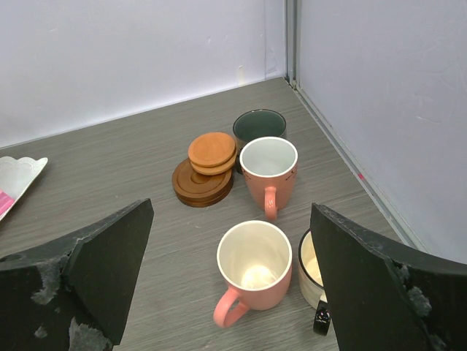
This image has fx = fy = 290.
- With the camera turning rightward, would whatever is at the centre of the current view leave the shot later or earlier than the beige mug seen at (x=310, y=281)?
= earlier
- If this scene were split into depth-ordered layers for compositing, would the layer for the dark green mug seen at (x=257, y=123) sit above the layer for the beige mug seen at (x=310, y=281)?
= no
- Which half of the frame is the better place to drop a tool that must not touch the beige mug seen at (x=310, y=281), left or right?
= left
